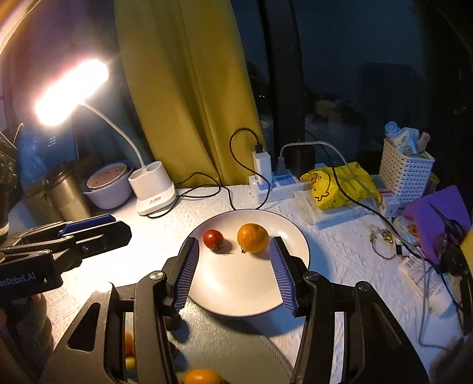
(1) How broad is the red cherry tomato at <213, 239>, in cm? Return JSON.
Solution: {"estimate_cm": 3.2}
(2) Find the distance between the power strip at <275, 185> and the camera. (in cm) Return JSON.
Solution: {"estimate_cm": 35.2}
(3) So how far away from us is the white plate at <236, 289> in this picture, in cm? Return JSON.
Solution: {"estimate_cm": 20.8}
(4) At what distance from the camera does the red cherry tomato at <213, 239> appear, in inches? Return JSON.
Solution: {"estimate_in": 10.0}
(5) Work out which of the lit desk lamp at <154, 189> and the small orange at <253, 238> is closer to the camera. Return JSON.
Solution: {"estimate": "small orange"}
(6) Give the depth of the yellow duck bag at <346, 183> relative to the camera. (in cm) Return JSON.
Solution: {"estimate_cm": 25.8}
